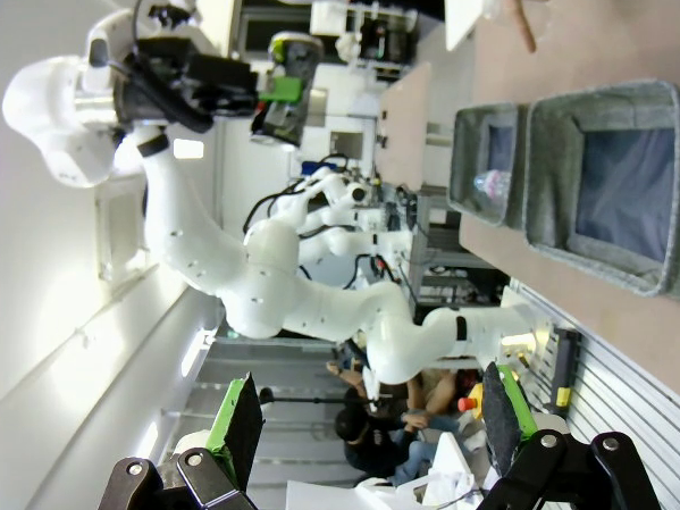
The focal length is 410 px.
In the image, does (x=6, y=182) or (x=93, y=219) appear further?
(x=93, y=219)

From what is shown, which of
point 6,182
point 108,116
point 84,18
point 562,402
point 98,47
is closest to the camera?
point 98,47

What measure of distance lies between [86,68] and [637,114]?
622mm

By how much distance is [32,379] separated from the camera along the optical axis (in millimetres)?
1611

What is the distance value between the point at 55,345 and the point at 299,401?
9.672ft

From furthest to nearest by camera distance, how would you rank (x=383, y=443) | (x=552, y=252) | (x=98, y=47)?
(x=383, y=443) → (x=552, y=252) → (x=98, y=47)

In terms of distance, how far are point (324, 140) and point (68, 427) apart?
207.64 inches

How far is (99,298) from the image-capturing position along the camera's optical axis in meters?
2.483

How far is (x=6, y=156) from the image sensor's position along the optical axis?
1451mm

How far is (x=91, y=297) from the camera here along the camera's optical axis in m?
2.367

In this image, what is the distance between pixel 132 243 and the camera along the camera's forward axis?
306.5 cm

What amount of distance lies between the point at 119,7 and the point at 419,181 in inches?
100.79

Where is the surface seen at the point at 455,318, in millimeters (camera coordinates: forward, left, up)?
(890, -256, -139)

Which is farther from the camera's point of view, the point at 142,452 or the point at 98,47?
the point at 142,452

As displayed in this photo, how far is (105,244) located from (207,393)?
235.6 centimetres

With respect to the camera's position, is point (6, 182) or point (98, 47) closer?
point (98, 47)

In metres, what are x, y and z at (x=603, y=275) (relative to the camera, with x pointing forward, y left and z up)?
(0.406, -0.298, -0.020)

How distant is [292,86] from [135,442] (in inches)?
133.36

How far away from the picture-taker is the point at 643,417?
0.516 metres

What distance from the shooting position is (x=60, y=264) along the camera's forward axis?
2.013 m

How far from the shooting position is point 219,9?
176.94 inches

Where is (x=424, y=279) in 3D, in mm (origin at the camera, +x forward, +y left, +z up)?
(2437, -499, -147)

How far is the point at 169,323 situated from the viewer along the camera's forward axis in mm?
3915
